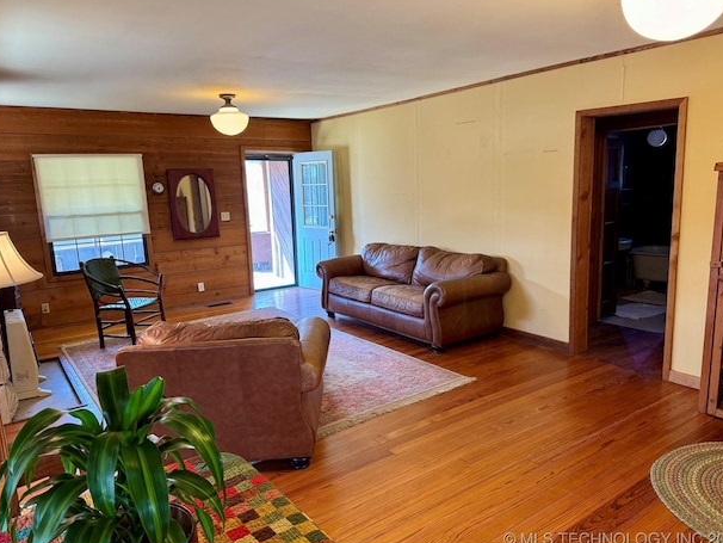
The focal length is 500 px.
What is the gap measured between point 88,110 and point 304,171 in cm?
271

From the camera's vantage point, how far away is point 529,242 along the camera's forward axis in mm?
4558

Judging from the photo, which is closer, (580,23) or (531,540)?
(531,540)

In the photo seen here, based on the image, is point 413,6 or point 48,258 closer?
point 413,6

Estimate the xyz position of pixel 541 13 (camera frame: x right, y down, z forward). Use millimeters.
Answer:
(1007, -1445, 2766)

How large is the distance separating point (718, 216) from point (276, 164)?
6834 millimetres

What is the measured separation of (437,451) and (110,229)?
482cm

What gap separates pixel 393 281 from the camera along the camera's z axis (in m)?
5.56

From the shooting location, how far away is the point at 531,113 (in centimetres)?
437

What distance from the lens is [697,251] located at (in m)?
3.41

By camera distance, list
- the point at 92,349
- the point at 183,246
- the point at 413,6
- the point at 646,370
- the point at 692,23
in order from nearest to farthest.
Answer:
the point at 692,23
the point at 413,6
the point at 646,370
the point at 92,349
the point at 183,246

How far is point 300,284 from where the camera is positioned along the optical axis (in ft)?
25.3

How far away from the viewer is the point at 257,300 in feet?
22.2

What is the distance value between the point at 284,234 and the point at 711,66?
264 inches

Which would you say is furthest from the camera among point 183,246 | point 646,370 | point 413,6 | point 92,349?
point 183,246

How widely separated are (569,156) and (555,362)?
1.72 meters

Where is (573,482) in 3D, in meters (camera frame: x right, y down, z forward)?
(1.07, 1.06, 2.49)

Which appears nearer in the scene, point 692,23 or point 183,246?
point 692,23

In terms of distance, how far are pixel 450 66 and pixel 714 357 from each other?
2.81 metres

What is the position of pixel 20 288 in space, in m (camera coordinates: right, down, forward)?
(-3.69, 0.18, 5.41)

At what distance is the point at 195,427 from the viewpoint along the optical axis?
3.08 ft

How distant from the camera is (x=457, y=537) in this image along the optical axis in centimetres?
214

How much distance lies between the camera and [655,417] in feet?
10.3
